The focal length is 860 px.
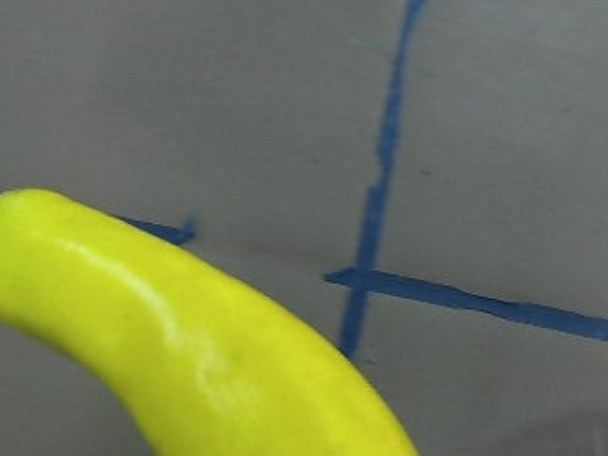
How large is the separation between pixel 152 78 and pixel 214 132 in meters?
0.044

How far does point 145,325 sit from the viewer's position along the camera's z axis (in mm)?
163

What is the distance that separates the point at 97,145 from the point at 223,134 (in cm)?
6.5

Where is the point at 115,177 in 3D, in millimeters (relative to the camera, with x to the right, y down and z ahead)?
(-95, -26, 430)

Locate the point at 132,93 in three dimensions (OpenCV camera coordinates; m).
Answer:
(-0.088, -0.069, 0.437)

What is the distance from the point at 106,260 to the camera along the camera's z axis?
17.4 centimetres

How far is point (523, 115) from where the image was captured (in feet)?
1.381

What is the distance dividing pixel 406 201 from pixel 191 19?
146 mm

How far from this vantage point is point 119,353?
165mm

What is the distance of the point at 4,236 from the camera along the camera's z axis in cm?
18.5

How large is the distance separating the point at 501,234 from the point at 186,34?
18.8 cm

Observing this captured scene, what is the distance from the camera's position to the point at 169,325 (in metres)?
0.161

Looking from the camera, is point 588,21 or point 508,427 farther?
point 588,21

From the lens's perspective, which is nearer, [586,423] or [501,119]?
[586,423]

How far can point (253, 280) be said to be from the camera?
41.6 centimetres

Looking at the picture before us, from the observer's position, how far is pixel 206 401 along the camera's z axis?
0.498ft

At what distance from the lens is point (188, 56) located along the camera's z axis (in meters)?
0.438

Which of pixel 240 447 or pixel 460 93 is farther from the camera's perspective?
pixel 460 93

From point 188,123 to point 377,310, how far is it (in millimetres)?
133

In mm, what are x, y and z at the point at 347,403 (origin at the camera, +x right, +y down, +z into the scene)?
(7, 30, 148)

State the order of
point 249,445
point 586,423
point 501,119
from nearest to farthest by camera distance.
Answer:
point 249,445 → point 586,423 → point 501,119

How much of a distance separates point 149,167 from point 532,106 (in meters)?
0.192

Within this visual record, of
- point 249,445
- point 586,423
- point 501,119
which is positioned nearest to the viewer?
point 249,445
